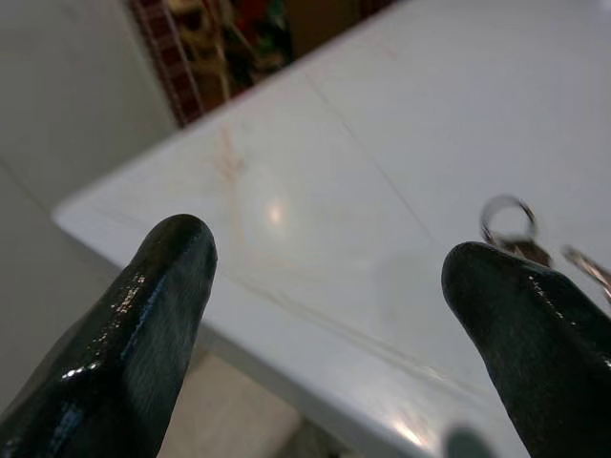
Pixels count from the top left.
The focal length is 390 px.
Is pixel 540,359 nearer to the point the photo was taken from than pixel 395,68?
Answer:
Yep.
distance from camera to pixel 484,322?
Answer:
~88 millimetres.
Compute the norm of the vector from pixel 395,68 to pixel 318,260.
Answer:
~329 millimetres.
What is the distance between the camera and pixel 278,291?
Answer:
~217 millimetres.
